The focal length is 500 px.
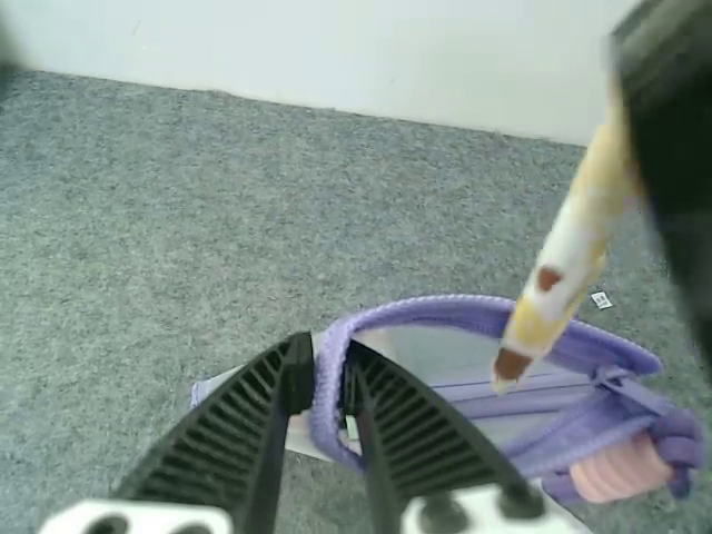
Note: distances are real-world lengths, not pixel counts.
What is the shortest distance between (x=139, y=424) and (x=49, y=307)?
0.290 ft

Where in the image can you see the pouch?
[478, 317]

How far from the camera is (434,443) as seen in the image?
0.094 m

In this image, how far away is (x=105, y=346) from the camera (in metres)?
0.289

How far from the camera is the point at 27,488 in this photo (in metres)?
0.253

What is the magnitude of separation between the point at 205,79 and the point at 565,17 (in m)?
0.298

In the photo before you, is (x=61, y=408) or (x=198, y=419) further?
(x=61, y=408)

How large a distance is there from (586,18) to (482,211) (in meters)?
0.198

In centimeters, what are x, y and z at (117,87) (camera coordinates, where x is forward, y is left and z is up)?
(36.6, 17.1, 13.2)

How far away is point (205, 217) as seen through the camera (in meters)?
0.333

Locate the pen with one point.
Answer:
(562, 250)

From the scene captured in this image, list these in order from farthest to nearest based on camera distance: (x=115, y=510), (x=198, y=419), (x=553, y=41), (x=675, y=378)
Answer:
(x=553, y=41), (x=675, y=378), (x=198, y=419), (x=115, y=510)

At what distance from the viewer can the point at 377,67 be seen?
41.5cm

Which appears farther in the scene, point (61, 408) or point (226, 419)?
point (61, 408)

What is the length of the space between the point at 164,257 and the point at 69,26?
21.3 cm

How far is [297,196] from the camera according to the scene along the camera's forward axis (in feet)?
1.152

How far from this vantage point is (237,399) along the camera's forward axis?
4.20 inches

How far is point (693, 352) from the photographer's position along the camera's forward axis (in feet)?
1.142

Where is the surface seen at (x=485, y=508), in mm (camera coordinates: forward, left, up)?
(77, -20, -37)
